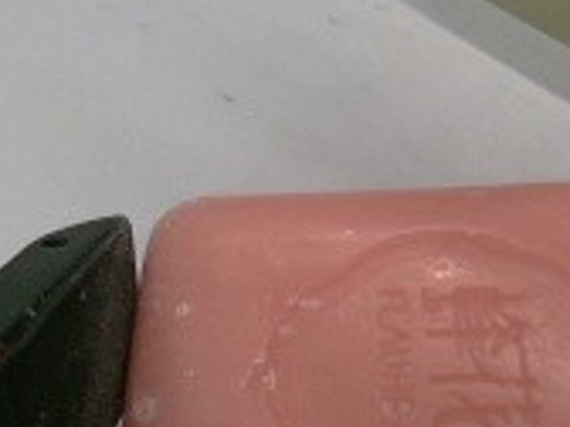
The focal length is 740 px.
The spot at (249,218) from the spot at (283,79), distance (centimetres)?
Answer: 6.3 centimetres
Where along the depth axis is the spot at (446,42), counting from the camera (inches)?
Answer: 5.6 inches
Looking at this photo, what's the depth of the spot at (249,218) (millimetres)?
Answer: 84 millimetres
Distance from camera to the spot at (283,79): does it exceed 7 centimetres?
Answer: Yes
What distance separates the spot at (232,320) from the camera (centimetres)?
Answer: 8.9 centimetres
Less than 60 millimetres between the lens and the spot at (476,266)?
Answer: No
